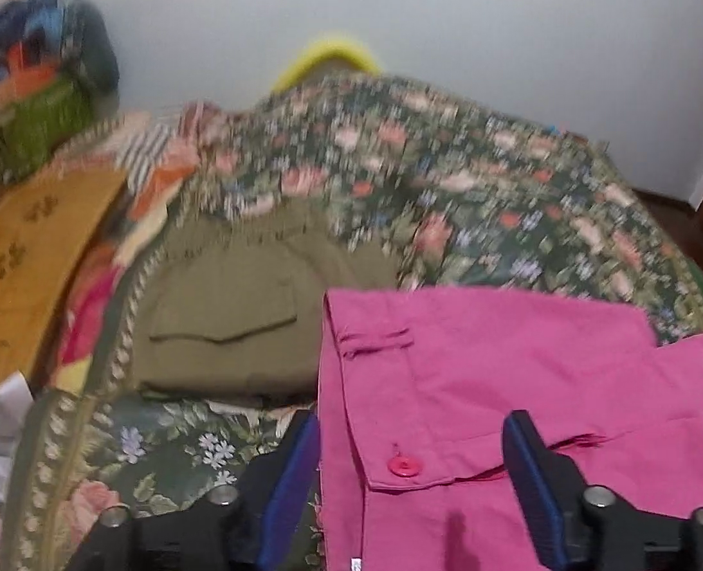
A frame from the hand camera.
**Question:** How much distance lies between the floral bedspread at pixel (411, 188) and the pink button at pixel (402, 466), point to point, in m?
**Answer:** 0.342 metres.

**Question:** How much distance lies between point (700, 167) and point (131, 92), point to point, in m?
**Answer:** 2.920 metres.

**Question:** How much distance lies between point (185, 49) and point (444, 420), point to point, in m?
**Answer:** 1.553 metres.

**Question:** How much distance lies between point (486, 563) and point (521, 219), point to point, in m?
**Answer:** 0.331 metres.

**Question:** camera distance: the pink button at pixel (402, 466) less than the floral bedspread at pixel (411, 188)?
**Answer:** Yes.

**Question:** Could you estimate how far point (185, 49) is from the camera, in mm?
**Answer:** 1200 millimetres.

